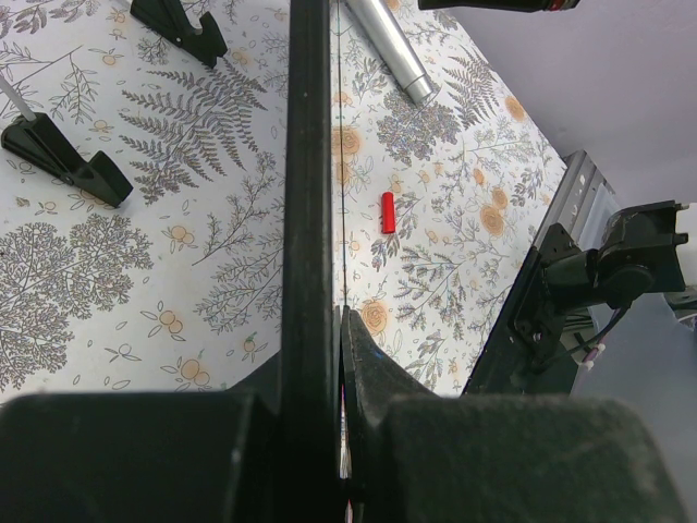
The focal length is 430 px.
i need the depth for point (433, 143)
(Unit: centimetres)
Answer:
48.5 cm.
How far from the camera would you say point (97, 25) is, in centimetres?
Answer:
31.1 cm.
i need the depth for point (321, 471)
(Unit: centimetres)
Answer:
6.1 cm.
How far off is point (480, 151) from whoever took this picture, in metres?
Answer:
0.530 m.
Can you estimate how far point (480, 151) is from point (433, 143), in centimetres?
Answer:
8.2 cm.
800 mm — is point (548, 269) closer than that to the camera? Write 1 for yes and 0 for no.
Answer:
1
